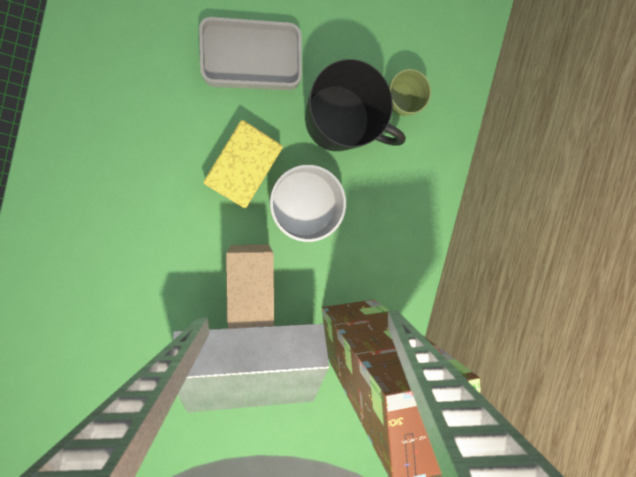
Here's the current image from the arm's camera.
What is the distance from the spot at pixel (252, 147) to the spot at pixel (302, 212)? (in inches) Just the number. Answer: 4.0
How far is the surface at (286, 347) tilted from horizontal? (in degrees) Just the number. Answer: 42
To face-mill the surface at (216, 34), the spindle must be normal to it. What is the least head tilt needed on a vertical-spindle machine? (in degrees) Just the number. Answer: 0
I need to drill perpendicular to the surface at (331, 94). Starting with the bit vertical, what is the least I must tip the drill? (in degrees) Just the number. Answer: 0
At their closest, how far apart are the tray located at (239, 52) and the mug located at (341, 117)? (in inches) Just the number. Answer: 0.8
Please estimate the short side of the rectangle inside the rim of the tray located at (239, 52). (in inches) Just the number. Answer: 2.6
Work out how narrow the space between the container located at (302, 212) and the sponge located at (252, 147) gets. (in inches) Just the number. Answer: 0.6
